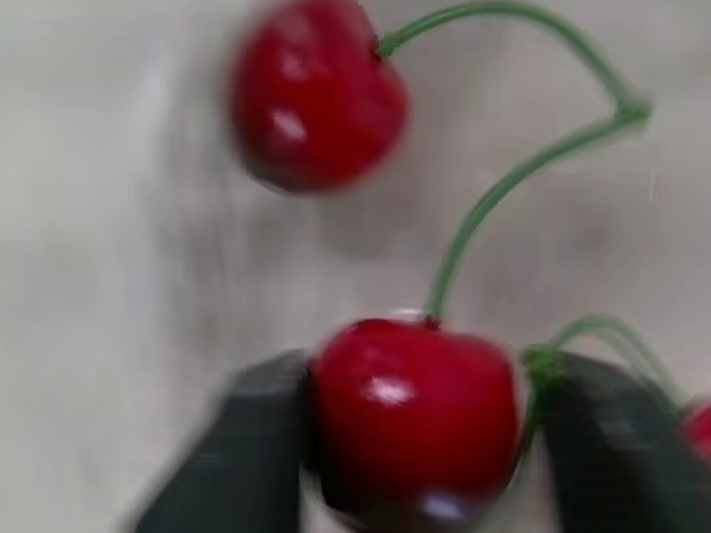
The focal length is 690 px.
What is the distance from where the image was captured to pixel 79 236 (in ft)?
0.422

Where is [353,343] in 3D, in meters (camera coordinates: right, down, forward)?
(0.000, 0.010, 0.088)

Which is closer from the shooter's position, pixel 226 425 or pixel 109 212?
pixel 226 425

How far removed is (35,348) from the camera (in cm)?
13.0

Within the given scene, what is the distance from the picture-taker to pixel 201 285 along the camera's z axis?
0.413 ft

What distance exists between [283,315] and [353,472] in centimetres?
4.5

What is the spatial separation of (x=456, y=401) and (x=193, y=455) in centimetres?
3.2

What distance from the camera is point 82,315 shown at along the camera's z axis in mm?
128

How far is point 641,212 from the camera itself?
106 millimetres

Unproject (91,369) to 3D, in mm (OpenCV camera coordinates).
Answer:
(-50, 20, 128)

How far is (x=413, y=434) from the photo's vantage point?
0.081 m

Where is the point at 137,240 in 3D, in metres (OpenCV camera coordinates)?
(-0.041, -0.005, 0.127)

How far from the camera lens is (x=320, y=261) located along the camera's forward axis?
4.85 inches

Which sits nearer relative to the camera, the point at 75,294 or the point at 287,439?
the point at 287,439

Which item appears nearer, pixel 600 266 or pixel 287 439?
pixel 287 439

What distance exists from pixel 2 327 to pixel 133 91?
0.052 meters

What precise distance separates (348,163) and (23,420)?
0.269 ft

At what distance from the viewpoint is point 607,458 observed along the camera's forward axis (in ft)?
0.230

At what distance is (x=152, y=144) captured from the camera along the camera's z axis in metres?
0.127

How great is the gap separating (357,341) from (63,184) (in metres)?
0.073
